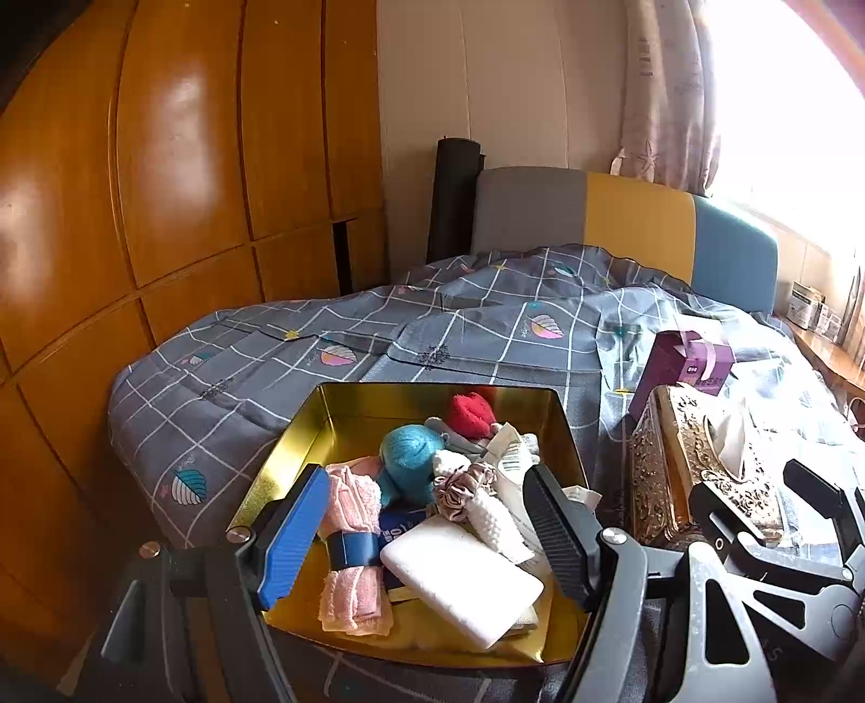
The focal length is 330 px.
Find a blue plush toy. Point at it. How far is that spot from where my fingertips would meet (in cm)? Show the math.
Where the fingertips would meet: pixel (424, 464), depth ≈ 13.1 cm
Blue plush toy: pixel (406, 450), depth ≈ 26.5 cm
Ahead = object depth - fingertip depth = 26.5 - 13.1 = 13.4 cm
Right of the fingertips ≈ -1.4 cm
Down from the fingertips ≈ 2.4 cm
Total distance = √(ahead² + right² + down²) = √(13.4² + (-1.4)² + 2.4²) = 13.7 cm
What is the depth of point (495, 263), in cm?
82.2
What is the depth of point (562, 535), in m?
0.076
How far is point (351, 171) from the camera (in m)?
1.133
